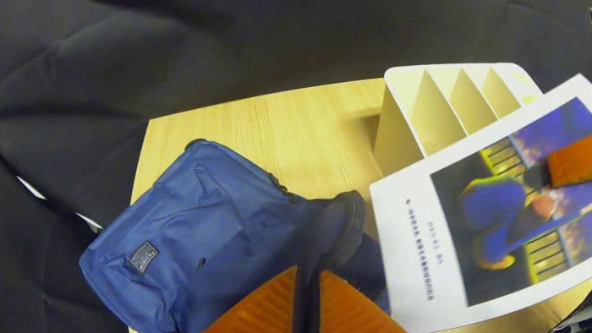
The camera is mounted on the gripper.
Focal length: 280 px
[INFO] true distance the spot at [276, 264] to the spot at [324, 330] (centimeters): 23.3
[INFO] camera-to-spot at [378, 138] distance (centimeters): 47.2
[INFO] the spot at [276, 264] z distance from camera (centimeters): 30.5
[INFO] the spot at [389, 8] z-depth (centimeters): 42.6
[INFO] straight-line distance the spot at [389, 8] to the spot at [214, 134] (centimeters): 47.6
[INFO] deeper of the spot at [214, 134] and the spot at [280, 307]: spot at [214, 134]
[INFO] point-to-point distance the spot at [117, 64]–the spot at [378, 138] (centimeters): 52.5
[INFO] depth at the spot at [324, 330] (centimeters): 8.3
